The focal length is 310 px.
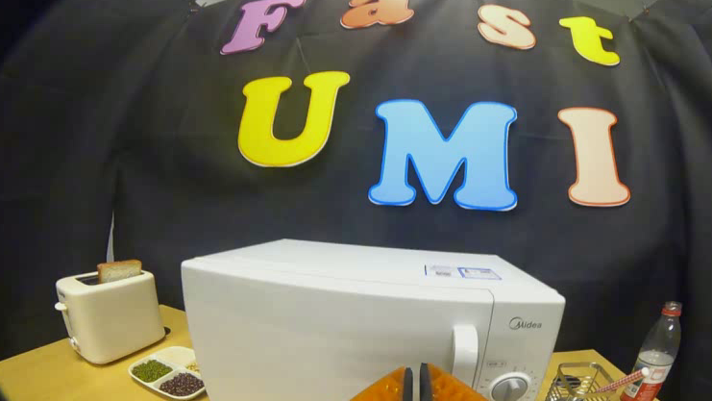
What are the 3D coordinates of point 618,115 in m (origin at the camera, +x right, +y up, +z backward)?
(0.663, 0.296, -0.593)

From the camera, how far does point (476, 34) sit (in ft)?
2.508

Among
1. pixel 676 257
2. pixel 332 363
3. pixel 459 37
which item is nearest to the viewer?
pixel 332 363

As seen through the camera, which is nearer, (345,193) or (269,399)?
(269,399)

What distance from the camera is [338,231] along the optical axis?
72.0 cm

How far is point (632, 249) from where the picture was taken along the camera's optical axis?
0.487 meters

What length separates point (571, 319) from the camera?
512mm

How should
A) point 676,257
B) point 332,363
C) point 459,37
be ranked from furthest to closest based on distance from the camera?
point 459,37, point 676,257, point 332,363

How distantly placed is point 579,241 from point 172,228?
40.95 inches

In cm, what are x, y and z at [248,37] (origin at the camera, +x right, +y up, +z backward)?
(-39.6, 65.4, -90.8)

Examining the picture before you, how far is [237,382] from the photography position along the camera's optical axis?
276 millimetres

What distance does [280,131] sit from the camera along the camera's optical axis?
805mm

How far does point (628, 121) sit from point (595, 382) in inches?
29.13

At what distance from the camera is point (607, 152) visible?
1.873 ft

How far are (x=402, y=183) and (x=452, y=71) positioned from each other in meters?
0.377

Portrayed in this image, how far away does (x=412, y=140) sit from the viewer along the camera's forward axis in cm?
71.9

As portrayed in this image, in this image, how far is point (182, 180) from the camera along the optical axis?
0.817 metres

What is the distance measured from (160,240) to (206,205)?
203mm

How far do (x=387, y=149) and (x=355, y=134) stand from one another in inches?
3.78

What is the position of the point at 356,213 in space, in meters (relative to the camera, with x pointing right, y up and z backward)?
(0.002, -0.032, -0.719)

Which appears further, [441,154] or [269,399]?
[441,154]

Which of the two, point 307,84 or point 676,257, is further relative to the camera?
point 307,84

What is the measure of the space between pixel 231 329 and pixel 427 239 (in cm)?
47.9
